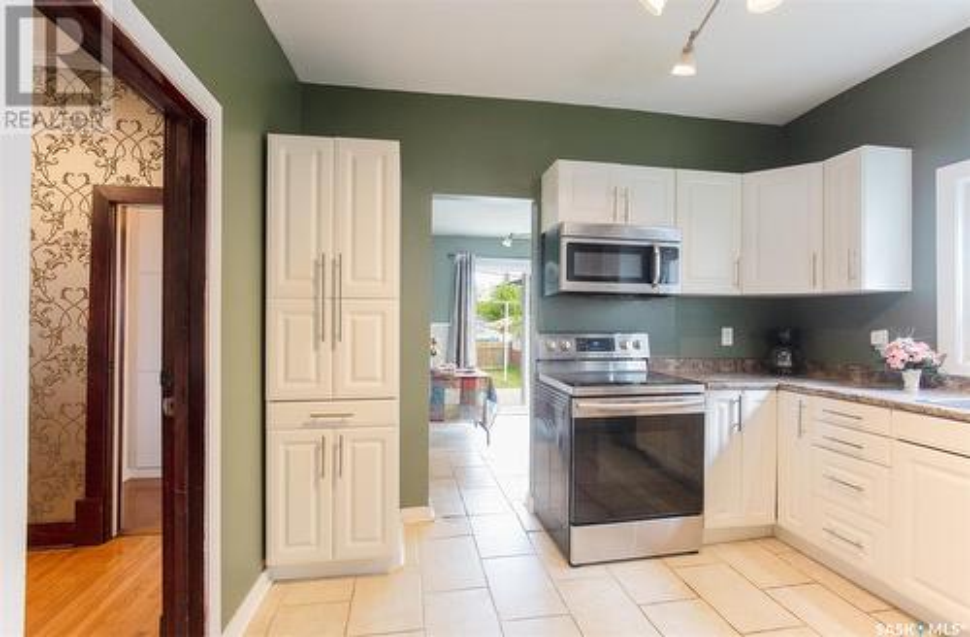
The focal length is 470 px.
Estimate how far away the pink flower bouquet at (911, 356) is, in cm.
227.7
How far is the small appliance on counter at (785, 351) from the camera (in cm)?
315.0
